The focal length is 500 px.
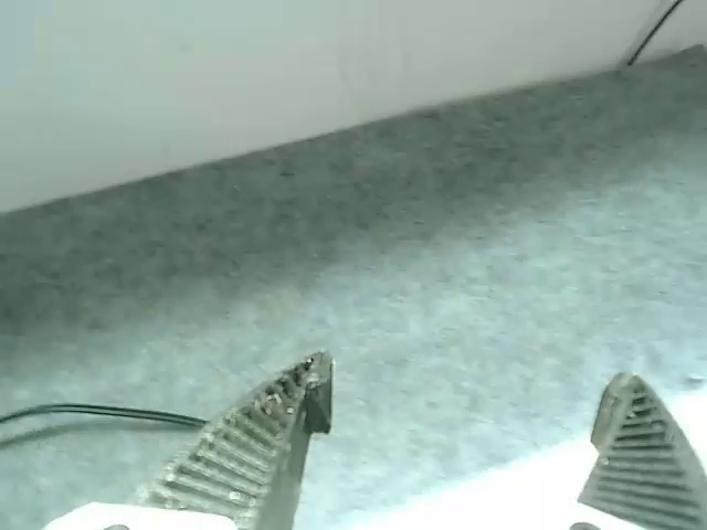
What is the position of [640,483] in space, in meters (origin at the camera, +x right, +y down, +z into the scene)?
(0.046, 0.037, 0.085)

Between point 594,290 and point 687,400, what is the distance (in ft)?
0.232

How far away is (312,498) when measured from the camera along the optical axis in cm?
24.0

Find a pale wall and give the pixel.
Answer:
(277, 77)

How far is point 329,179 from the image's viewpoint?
32.6 centimetres

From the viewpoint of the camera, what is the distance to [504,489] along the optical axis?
23.9cm

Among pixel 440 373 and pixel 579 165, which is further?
pixel 579 165

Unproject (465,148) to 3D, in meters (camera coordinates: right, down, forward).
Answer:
(0.064, -0.078, 0.332)

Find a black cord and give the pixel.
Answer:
(102,410)

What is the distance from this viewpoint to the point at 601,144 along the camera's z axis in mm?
328

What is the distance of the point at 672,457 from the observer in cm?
8.6

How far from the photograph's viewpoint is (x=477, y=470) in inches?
9.58

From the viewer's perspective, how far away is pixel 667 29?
357 mm

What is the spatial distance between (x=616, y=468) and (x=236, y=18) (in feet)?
0.787

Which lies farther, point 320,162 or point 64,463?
point 320,162

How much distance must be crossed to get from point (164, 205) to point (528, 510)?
10.70 inches

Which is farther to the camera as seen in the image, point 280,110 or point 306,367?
point 280,110

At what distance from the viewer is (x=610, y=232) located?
0.981 feet

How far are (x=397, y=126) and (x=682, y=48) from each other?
223 mm
